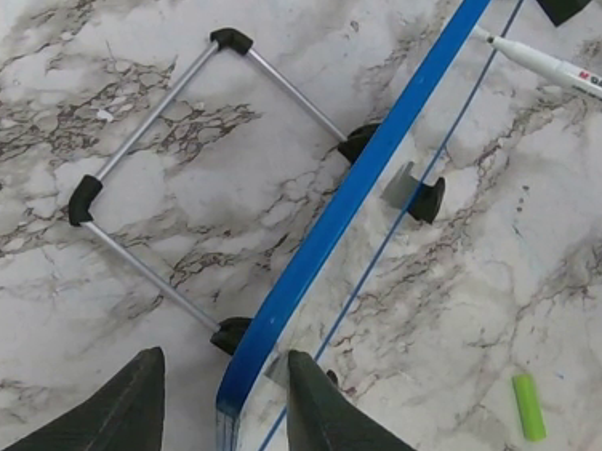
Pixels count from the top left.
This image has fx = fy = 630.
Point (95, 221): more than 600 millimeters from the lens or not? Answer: no
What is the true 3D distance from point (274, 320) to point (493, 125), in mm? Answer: 384 millimeters
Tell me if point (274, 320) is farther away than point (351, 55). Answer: no
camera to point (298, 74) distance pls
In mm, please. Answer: 399 millimeters
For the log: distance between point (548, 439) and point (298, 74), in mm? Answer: 285 millimeters
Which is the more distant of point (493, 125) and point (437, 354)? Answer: point (493, 125)
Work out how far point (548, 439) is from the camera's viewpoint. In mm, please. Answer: 411 millimeters
